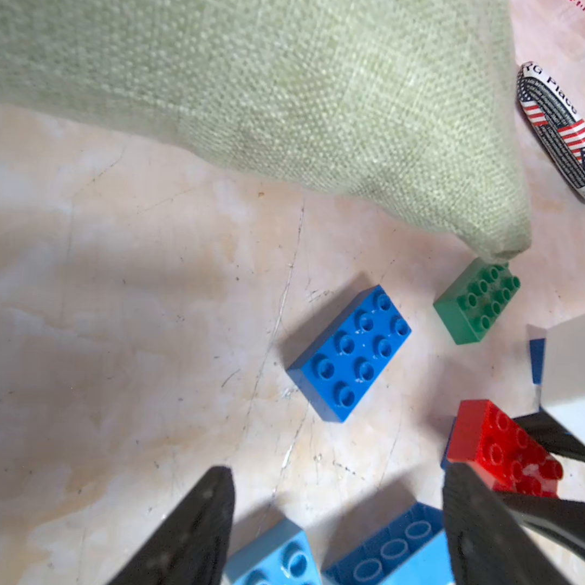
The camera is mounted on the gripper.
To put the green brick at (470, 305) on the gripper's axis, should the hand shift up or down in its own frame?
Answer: down
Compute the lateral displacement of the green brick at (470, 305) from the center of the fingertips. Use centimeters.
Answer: 9 cm right
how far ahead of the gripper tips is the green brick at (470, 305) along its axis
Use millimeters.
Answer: roughly 137 mm
